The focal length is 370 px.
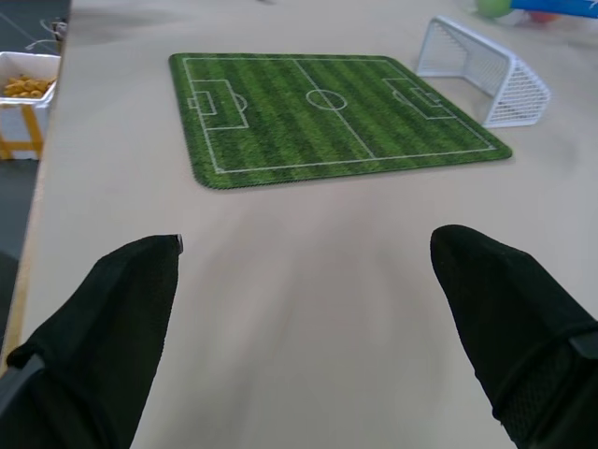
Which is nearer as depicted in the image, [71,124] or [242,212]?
[242,212]

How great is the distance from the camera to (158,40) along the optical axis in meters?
0.348

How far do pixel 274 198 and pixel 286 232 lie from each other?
0.026 meters

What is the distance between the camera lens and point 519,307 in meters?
0.067

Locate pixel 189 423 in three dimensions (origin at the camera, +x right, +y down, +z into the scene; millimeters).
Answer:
(-33, 63, 114)

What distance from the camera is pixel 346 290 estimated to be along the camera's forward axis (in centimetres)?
15.9

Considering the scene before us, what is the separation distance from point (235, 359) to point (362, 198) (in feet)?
0.378

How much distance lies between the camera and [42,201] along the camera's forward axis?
17.9 centimetres

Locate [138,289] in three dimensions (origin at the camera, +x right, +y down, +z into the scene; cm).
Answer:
(-3.2, 1.4, 7.6)

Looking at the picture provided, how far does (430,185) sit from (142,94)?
8.36 inches

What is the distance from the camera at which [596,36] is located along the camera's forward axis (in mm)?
584

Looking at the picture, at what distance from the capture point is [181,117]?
0.249m

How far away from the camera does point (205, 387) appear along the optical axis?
0.403 ft

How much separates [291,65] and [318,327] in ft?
0.885

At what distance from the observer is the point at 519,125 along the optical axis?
306 mm

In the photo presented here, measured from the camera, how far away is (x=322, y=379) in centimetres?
12.8

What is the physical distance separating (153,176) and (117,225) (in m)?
0.040

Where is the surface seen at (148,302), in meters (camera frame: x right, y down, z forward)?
(-0.032, 0.017, 0.080)

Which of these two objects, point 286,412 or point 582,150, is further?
point 582,150

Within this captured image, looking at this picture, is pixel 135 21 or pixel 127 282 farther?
pixel 135 21

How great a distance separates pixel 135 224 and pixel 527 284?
0.525 feet

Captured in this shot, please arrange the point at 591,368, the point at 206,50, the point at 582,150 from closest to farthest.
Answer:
the point at 591,368 → the point at 582,150 → the point at 206,50

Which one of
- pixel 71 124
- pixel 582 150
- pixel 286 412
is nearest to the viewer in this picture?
pixel 286 412
